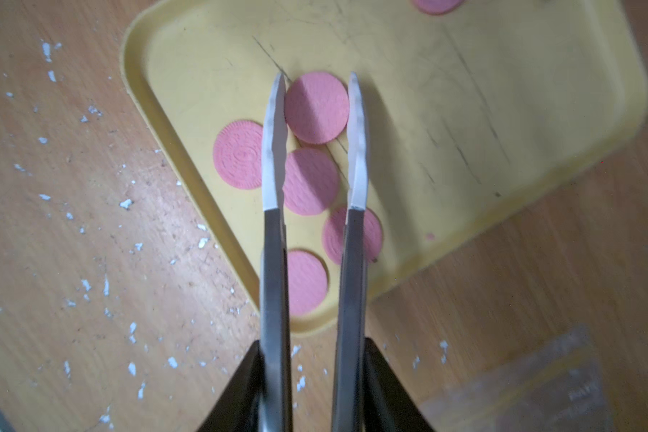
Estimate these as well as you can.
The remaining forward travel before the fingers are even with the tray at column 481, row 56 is 13.5 cm.
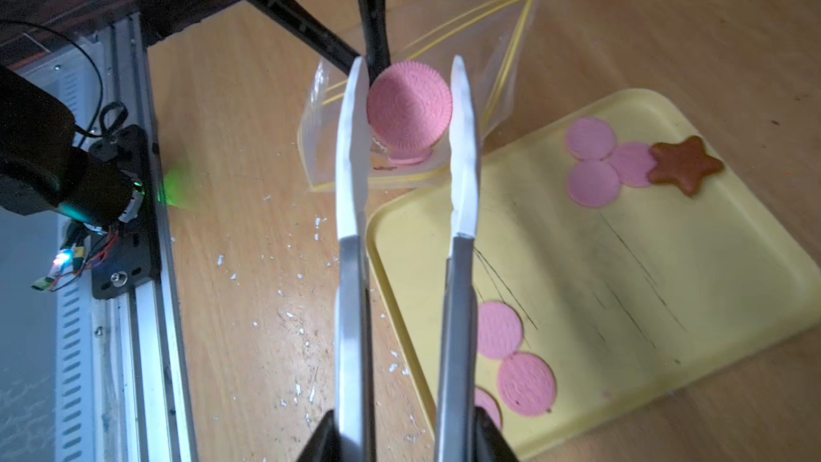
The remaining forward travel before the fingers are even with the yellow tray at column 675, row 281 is 15.4 cm.
